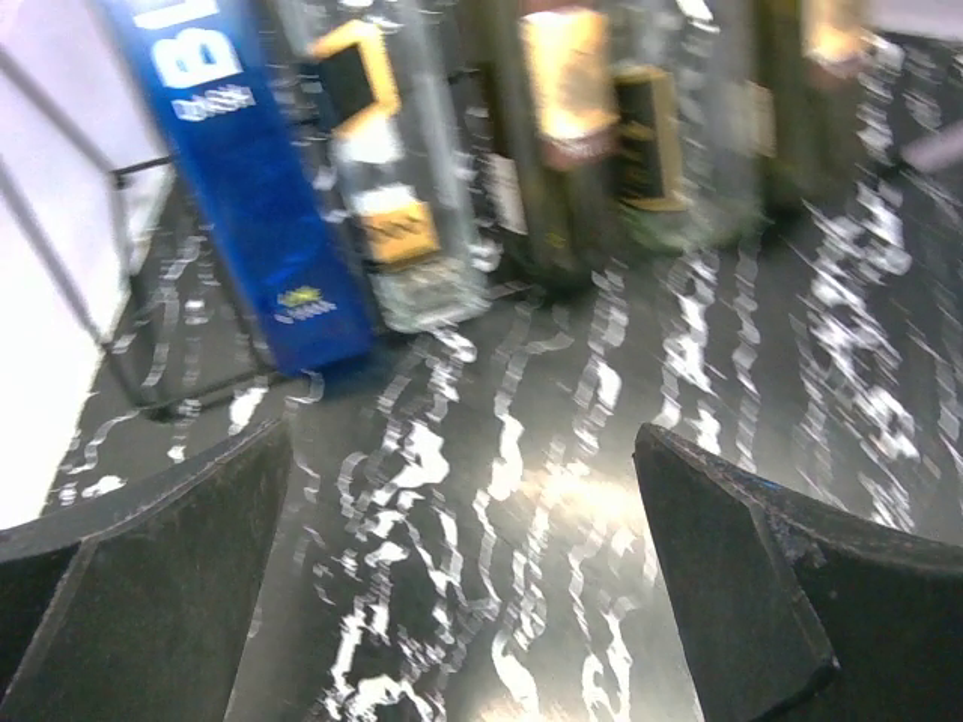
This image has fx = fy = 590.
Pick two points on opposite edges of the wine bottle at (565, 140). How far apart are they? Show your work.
Real span ≈ 6.9 cm
Endpoints: (493, 148), (614, 135)
Apparent span = √((614 - 493)² + (148 - 135)²) = 122 px
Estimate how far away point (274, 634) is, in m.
0.353
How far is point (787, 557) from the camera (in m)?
0.080
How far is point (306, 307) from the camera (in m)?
0.338
